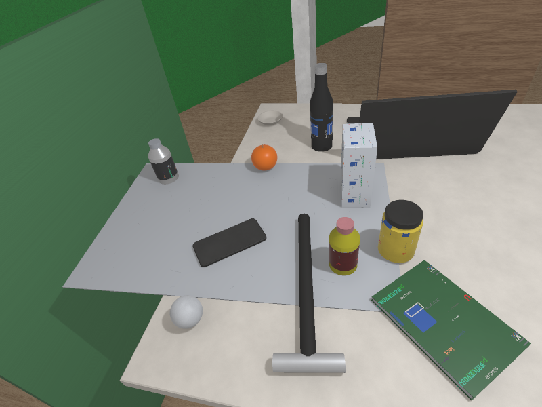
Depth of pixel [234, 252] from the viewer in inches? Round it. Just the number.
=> 28
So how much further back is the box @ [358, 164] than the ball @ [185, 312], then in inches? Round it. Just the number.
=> 5
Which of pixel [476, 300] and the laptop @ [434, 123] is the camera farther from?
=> laptop @ [434, 123]
